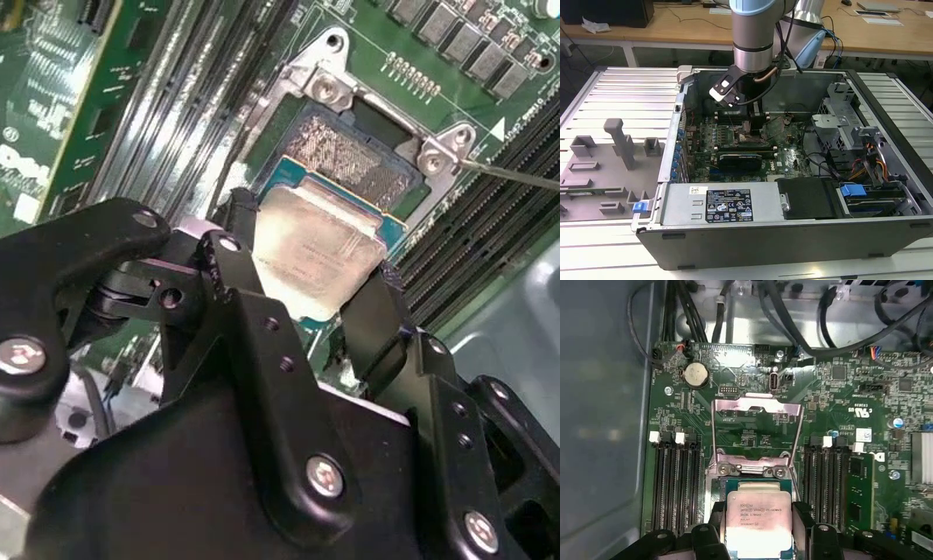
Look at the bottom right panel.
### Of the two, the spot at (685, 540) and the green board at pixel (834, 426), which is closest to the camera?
The spot at (685, 540)

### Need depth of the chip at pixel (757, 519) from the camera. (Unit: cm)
~15.5 centimeters

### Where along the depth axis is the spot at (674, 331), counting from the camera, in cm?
~21.9 centimeters

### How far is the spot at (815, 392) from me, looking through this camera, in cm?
~19.9 centimeters

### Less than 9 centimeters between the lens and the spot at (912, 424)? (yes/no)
No

